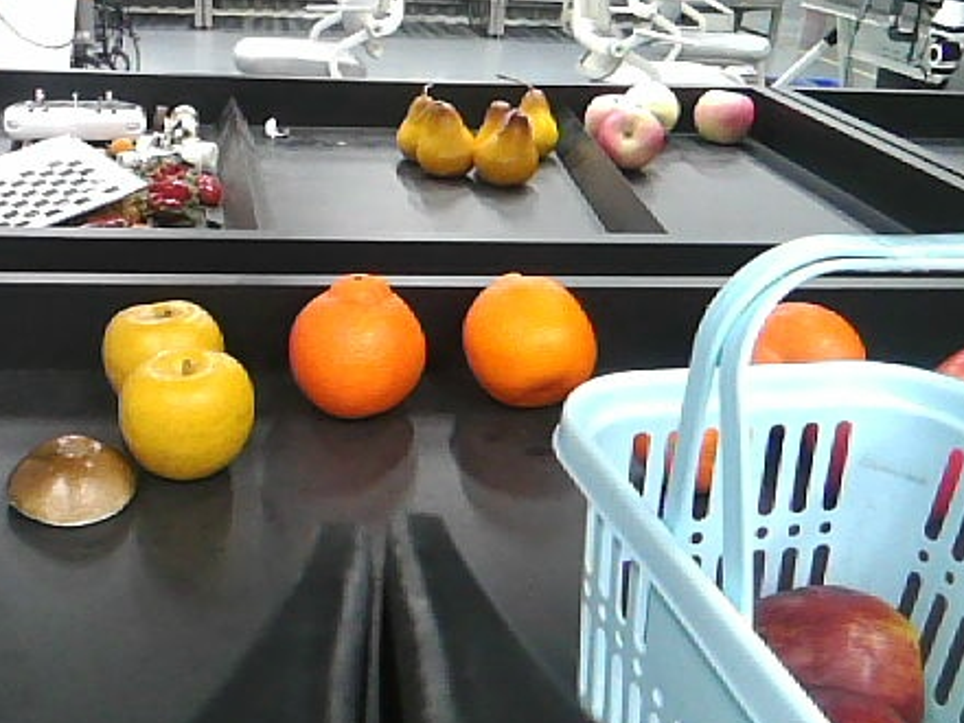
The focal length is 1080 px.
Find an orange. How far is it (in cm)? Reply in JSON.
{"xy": [356, 351], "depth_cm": 70.5}
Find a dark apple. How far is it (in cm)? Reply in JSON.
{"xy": [838, 636], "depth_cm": 44.2}
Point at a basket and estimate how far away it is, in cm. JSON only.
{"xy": [897, 483], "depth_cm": 48.9}
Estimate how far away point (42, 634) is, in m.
0.52
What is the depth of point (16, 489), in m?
0.61
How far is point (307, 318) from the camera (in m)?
0.73
